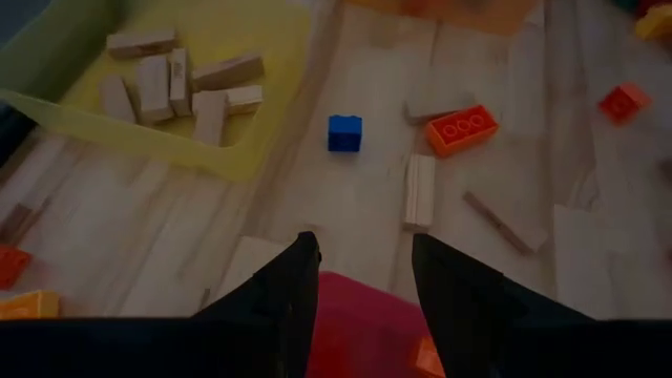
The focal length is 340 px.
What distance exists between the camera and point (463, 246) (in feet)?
0.992

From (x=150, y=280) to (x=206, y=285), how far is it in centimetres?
4.7

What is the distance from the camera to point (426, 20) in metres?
0.442

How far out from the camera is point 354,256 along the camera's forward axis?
0.969ft

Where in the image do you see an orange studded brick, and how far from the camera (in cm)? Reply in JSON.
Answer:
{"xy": [461, 129], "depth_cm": 33.4}

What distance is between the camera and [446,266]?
3.20 inches

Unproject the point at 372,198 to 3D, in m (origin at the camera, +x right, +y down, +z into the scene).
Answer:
(0.032, 0.007, 0.322)

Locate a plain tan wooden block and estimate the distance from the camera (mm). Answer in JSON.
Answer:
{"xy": [420, 191], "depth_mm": 311}

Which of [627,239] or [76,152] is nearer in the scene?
[627,239]

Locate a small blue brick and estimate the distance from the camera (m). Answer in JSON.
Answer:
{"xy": [345, 133], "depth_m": 0.318}

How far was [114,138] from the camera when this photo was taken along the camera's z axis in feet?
1.025

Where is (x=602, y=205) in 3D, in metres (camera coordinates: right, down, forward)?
(0.254, 0.013, 0.324)

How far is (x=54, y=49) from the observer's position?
350mm

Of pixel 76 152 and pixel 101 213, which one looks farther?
pixel 76 152

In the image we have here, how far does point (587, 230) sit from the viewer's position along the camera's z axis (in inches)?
12.29

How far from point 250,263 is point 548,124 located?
342 mm

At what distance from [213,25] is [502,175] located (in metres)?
0.376

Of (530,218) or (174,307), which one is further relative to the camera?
(530,218)

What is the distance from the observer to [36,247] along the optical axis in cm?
29.2
